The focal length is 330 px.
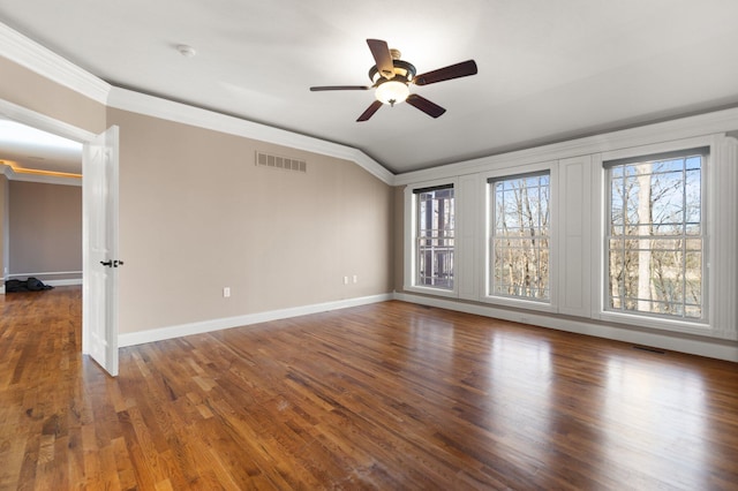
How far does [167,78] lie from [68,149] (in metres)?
4.24

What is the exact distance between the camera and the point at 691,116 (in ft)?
11.7

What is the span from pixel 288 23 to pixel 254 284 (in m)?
3.33

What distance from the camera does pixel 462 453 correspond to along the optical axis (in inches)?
74.3

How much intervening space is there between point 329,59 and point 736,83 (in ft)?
12.5

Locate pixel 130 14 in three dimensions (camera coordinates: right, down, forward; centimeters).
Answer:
(-177, -172, 247)

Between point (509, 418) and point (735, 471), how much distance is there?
3.57 ft

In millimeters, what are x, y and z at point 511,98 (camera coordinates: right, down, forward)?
(1649, -1702, 3838)

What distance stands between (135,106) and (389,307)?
15.2 ft

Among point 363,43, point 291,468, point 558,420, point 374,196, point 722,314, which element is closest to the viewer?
point 291,468

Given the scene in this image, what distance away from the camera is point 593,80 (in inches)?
131

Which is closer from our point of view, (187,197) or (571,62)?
(571,62)

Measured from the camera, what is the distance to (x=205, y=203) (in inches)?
169

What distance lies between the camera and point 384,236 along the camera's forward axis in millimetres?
6707

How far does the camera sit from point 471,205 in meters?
5.61

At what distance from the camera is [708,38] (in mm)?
2650

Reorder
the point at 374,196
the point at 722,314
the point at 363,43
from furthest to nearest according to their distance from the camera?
1. the point at 374,196
2. the point at 722,314
3. the point at 363,43

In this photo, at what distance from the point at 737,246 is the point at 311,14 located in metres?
4.60

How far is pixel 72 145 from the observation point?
5.84 metres

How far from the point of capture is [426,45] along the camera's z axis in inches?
111

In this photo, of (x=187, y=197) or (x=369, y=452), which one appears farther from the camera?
(x=187, y=197)

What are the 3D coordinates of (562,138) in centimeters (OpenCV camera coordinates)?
(265, -146, 454)

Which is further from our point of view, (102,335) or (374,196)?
(374,196)
